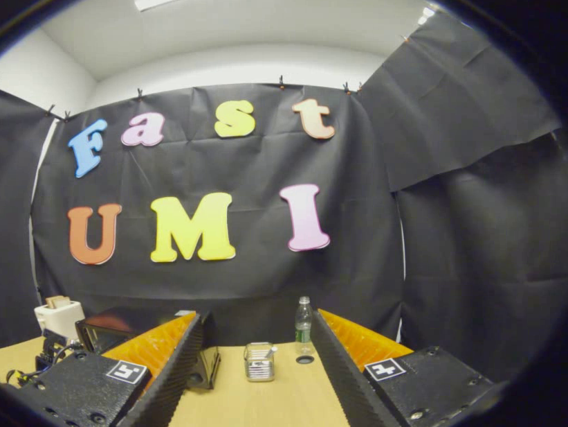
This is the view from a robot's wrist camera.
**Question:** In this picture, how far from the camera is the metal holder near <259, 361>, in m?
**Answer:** It's about 0.457m away.

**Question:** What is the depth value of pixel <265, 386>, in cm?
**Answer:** The camera is 41.1cm from pixel <265, 386>.

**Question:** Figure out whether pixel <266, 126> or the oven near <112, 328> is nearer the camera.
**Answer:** Going with the oven near <112, 328>.

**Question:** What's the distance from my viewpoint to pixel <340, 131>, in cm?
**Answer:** I'd estimate 100.5cm.

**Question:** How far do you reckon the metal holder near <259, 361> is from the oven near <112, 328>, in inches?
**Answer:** Roughly 15.5in.

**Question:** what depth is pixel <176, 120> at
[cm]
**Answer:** Its depth is about 92.1cm.

